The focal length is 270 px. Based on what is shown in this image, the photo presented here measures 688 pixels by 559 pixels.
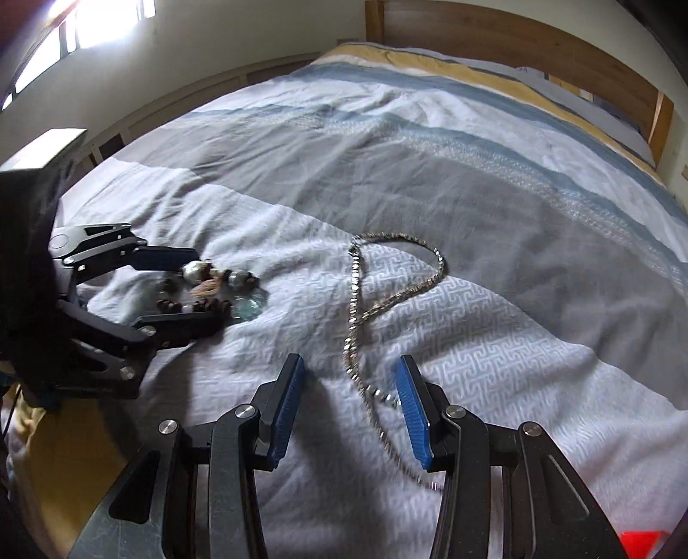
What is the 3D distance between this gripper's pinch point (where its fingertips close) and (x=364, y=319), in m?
0.025

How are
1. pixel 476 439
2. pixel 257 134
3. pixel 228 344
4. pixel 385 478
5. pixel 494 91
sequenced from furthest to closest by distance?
pixel 494 91 > pixel 257 134 > pixel 228 344 > pixel 385 478 > pixel 476 439

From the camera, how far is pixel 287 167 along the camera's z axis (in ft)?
0.755

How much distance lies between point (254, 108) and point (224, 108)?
152mm

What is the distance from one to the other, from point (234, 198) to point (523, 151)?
1.210 ft

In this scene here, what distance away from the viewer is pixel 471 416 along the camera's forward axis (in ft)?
0.240

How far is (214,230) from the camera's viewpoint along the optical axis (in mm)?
181

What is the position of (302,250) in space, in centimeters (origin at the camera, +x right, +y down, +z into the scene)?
(-2.9, -2.6, 16.0)

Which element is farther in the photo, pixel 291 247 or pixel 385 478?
pixel 291 247

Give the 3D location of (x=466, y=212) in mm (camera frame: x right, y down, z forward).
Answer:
(88, -61, 180)

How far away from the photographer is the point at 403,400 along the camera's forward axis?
99 millimetres

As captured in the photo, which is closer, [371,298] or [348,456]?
[348,456]

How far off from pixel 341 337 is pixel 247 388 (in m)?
0.052

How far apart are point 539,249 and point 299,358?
0.584ft

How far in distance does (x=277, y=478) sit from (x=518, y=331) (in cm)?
14.0

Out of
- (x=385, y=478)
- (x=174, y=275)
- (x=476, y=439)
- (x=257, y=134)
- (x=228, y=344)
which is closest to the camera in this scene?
(x=476, y=439)

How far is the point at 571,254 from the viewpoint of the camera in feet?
0.507

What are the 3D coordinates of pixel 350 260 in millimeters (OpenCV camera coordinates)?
(0, -19, 154)

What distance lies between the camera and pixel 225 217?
0.189m

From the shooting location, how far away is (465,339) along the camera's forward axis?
124 mm

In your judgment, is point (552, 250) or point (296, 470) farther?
point (552, 250)

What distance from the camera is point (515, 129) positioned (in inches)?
13.39

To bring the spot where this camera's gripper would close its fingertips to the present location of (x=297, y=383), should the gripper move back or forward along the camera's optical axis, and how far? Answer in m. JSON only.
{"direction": "back", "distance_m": 0.026}

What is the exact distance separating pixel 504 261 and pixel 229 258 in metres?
0.180

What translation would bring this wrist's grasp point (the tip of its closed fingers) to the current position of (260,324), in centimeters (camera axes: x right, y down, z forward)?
(-4.7, -2.0, 0.1)

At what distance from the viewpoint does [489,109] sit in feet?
1.352

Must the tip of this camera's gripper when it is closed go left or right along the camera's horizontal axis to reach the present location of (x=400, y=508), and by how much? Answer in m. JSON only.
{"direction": "right", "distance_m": 0.019}
